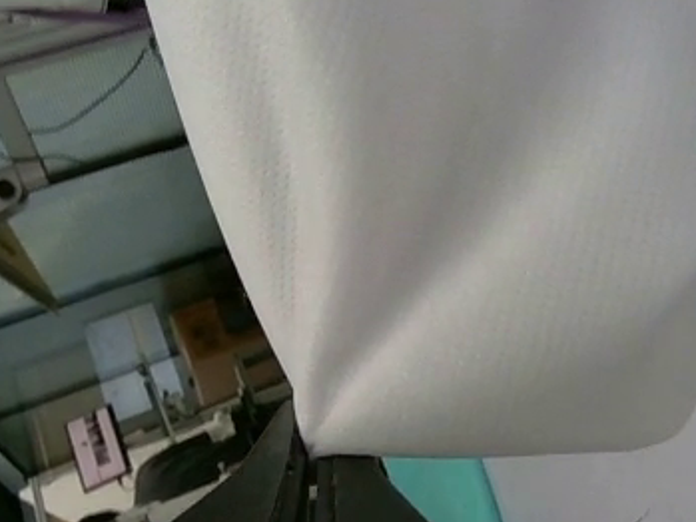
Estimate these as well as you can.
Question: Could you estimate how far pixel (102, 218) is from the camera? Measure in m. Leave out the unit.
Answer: 4.096

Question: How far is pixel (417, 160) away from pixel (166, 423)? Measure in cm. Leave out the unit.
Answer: 415.5

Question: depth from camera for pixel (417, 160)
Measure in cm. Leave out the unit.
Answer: 11.3

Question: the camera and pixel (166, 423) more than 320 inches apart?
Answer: No.

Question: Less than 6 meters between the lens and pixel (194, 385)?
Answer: Yes.

